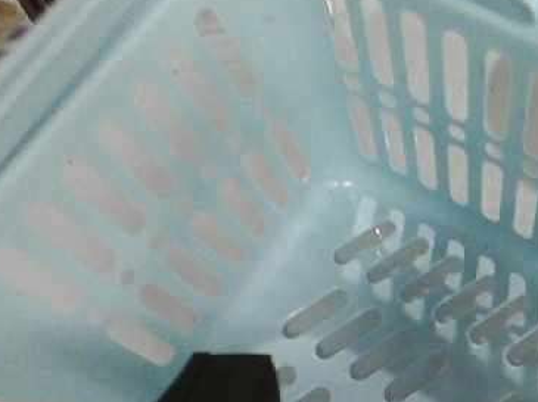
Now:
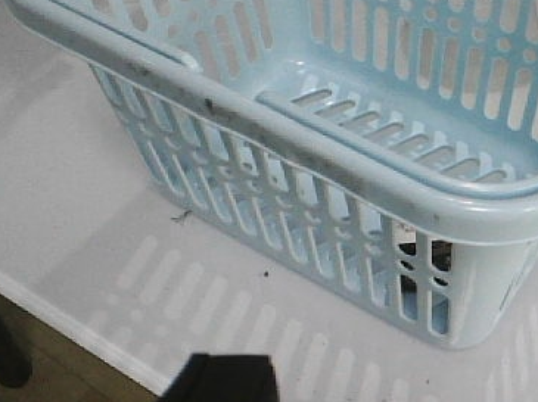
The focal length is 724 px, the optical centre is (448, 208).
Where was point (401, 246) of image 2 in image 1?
out of view
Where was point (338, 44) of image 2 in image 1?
[398, 165]
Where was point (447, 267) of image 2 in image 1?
out of view
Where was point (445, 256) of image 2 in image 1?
out of view
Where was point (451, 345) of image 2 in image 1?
out of view
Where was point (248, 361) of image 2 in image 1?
on the gripper
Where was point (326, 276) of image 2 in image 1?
out of view
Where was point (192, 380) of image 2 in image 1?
on the gripper
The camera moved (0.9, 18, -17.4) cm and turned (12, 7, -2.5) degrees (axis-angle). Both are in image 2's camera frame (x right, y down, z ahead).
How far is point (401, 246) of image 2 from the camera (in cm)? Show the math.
In image 1: out of view, so can't triangulate
Depth by eye ≈ 37.3 cm
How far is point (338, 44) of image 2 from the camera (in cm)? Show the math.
In image 1: (398, 165)
Lens distortion: small
Without the rotation = (398, 165) rotated by (-12, -7, 2.5) degrees = (305, 314)
Disparity in y = 314 - 44 = 270 px
Pixels from centre = 314 - 208 = 106 px
Depth = (focal length · move down - pixels from centre · move ahead) / disparity = (724 · 18 - 106 · (-17.4)) / 270 = (13032 - (-1844.4)) / 270 = 14876.4 / 270 = 55.1 cm
